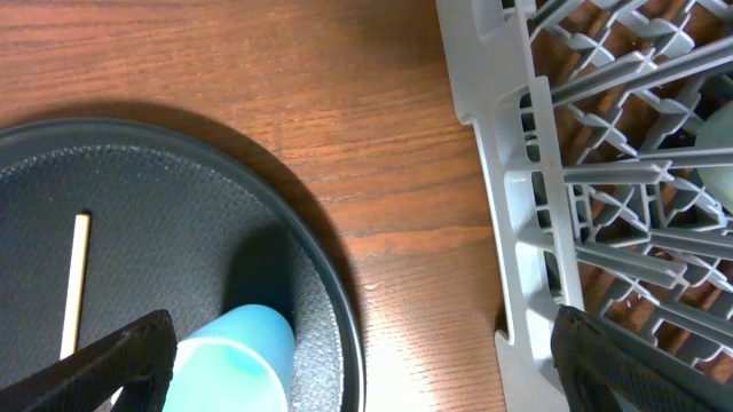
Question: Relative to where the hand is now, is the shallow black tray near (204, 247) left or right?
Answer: The answer is left.

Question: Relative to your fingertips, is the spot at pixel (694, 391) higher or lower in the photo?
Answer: The spot at pixel (694, 391) is lower in the photo.

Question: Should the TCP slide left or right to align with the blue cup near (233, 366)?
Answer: Confirmed: left.

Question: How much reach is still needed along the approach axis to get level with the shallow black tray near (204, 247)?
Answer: 0.156 metres.

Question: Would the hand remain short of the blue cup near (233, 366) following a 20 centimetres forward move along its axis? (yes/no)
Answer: No.

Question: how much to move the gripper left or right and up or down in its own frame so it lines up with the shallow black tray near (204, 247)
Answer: It's 0.114 metres left and 0.067 metres down.

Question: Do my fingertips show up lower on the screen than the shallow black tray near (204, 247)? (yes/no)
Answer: Yes.

